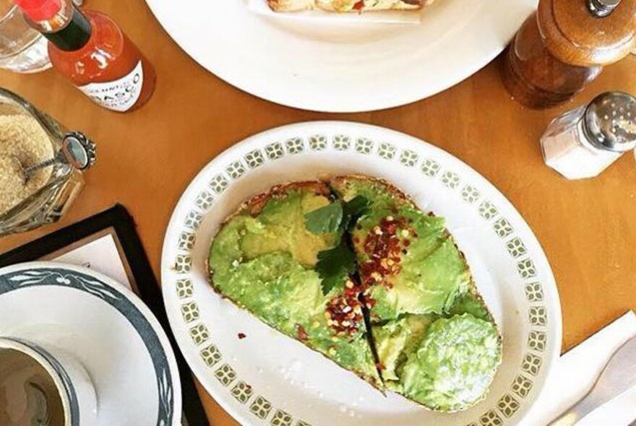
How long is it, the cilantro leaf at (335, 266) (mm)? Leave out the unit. 30
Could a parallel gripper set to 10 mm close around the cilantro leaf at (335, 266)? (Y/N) N
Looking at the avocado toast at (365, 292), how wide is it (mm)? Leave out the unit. 97
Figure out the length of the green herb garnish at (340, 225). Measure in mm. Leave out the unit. 52
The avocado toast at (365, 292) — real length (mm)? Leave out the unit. 168
